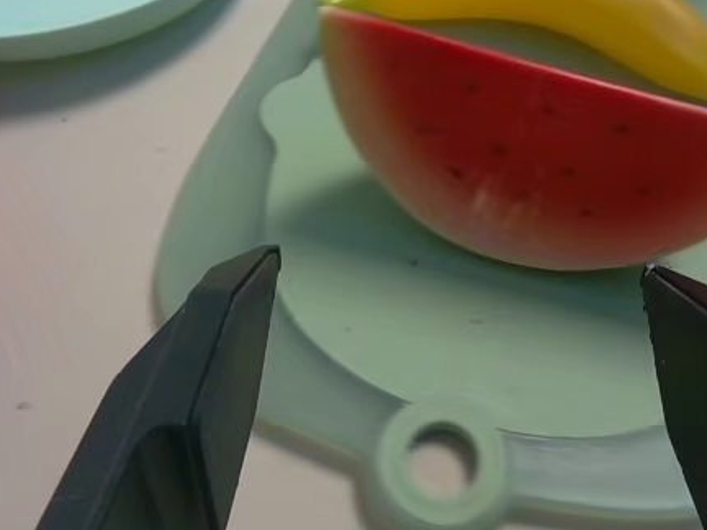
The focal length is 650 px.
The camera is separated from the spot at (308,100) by 26 cm.
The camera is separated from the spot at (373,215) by 23 cm.
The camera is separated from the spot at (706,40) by 23 cm.
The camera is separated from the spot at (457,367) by 19 cm.
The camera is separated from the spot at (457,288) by 21 cm.
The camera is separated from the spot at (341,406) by 19 cm.
